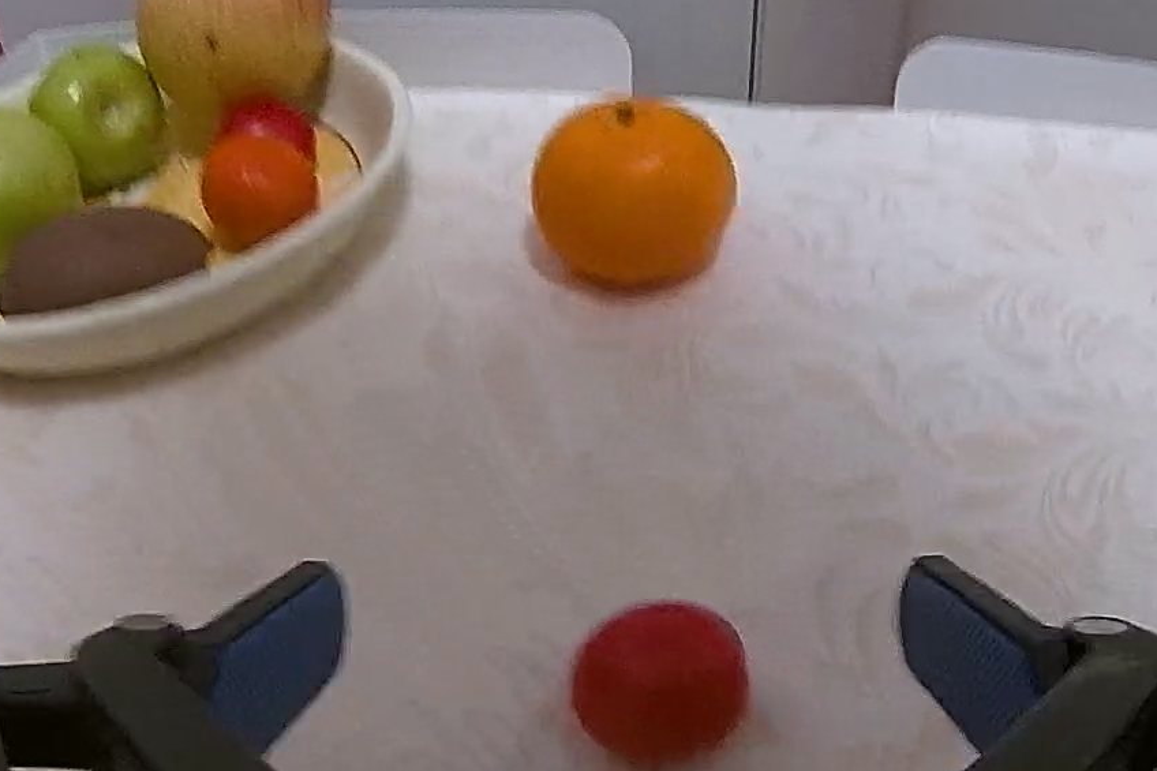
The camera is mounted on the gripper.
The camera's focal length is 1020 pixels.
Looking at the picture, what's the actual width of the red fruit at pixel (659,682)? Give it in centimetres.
3.4 centimetres
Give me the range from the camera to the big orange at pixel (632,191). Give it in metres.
0.282 metres
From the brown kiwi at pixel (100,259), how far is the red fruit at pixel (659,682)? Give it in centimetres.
18.8 centimetres
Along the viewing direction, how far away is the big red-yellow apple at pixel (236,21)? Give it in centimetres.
31.4 centimetres
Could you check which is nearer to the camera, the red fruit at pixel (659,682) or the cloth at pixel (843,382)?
The red fruit
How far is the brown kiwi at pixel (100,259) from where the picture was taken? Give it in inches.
9.9 inches
